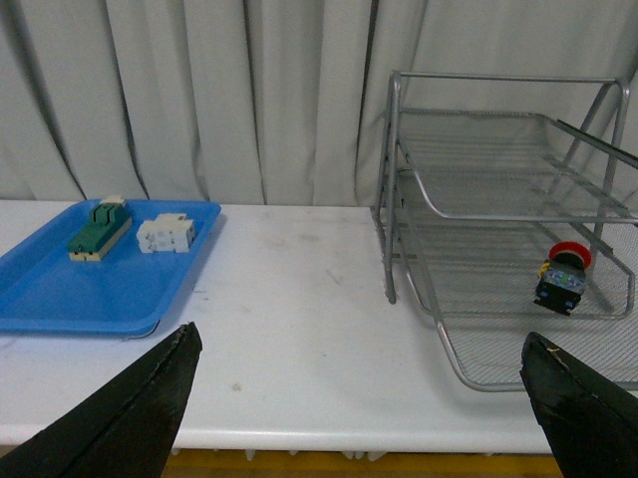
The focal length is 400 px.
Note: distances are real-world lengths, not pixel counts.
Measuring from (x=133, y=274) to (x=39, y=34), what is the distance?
1.254 feet

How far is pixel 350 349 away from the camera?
44.4 cm

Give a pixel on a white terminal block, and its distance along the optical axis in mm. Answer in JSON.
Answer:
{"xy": [166, 234], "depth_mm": 605}

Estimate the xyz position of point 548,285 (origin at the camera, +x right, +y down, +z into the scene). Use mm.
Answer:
(215, 38, 369)

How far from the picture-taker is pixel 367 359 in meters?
0.429

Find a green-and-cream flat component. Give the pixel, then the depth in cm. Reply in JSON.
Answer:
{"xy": [98, 227], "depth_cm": 64.0}

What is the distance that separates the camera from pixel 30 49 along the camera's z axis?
601 millimetres

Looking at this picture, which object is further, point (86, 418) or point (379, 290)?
point (379, 290)

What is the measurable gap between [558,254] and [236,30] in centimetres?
50.9

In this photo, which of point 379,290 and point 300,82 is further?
point 300,82

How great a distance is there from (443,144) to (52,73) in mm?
631

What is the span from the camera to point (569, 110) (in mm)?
625

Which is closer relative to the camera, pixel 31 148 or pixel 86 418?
pixel 86 418

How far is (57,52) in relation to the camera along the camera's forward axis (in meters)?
0.594

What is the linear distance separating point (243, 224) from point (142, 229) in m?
0.165

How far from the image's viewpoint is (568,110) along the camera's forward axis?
0.626 metres

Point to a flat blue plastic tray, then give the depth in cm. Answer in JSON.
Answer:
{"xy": [101, 270], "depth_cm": 56.9}

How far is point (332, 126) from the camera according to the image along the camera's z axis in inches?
25.41

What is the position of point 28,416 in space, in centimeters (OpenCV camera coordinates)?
(-27.1, 16.0, 36.8)

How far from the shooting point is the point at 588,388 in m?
0.077
